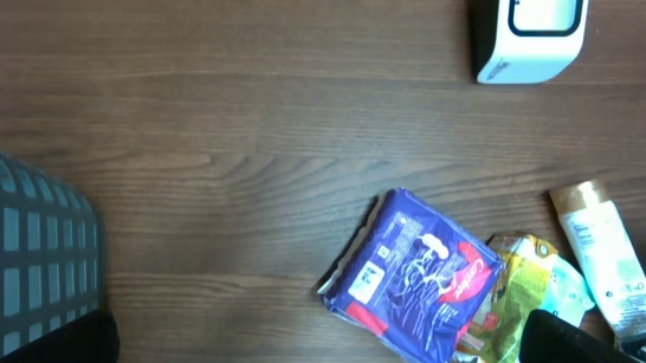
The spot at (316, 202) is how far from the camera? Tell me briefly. Somewhere near 403 millimetres.
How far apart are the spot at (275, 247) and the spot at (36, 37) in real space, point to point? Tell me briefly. Roughly 341 millimetres.
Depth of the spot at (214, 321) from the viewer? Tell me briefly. Roughly 376 millimetres from the viewpoint.
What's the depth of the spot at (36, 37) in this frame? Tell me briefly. Looks like 406 millimetres.
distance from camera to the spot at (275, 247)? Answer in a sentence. It's about 392 millimetres away.
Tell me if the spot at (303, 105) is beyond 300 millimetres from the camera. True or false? True
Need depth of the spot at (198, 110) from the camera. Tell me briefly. Maybe 408 millimetres.
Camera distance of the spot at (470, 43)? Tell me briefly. Close to 445 millimetres.
